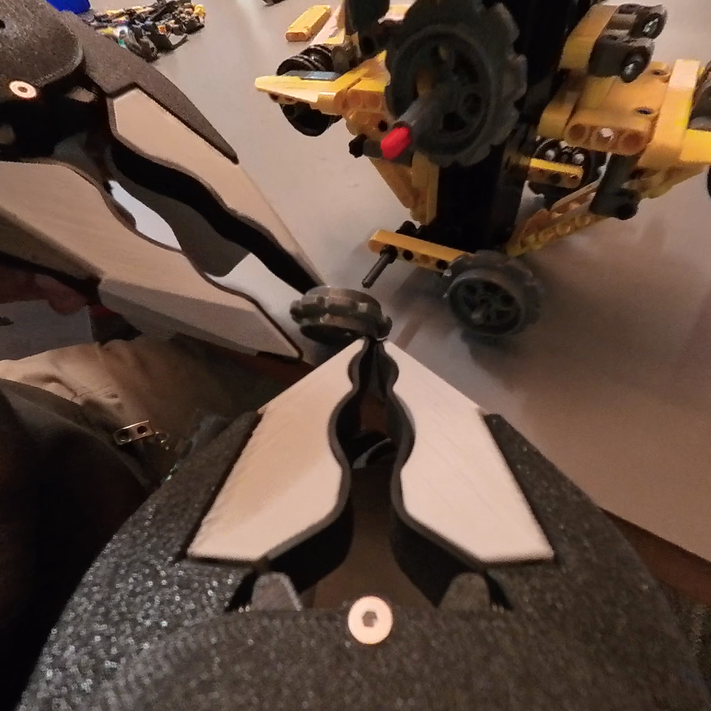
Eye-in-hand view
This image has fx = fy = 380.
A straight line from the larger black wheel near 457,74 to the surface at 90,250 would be 11.6 centimeters long.
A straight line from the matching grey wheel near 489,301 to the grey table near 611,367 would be 5.7 centimeters long.
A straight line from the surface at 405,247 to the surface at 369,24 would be 7.4 centimeters long.
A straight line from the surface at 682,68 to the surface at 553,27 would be 5.9 centimeters long.
